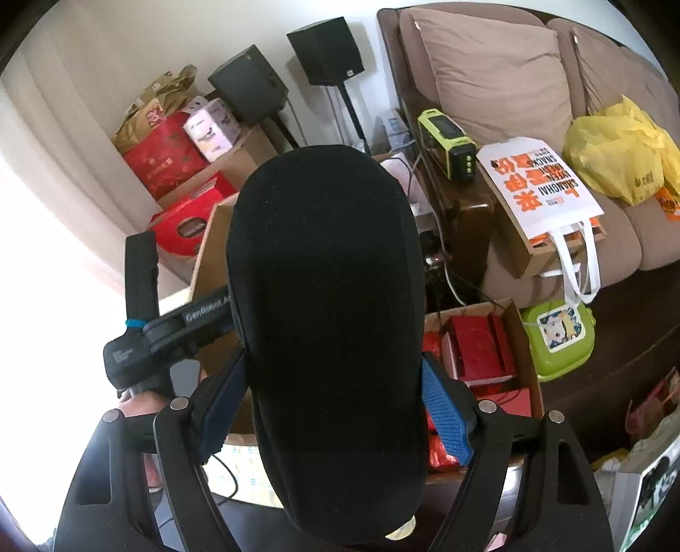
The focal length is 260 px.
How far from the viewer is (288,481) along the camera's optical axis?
0.10 metres

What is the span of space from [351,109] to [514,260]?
0.74 metres

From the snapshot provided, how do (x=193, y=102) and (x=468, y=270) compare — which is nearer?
(x=468, y=270)

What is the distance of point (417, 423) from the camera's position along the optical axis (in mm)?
103

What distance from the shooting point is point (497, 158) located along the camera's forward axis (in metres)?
0.49

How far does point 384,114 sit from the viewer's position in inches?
33.64

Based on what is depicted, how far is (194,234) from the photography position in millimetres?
739

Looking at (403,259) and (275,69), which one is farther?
(275,69)

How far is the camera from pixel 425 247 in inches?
22.17

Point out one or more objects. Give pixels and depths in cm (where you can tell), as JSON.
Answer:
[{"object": "white paper bag", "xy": [540, 182], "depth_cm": 40.3}, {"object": "sofa", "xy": [488, 71]}]

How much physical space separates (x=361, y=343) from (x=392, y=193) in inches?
2.58

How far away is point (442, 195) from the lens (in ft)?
1.42

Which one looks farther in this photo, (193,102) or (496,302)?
(193,102)

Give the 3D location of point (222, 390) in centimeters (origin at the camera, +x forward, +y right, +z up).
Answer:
(8.2, -4.0, -3.9)

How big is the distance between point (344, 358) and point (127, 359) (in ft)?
0.46

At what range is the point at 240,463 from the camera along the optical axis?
284mm

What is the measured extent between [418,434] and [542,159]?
663 millimetres

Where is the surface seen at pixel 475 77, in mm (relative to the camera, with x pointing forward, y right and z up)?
(476, 394, 567)
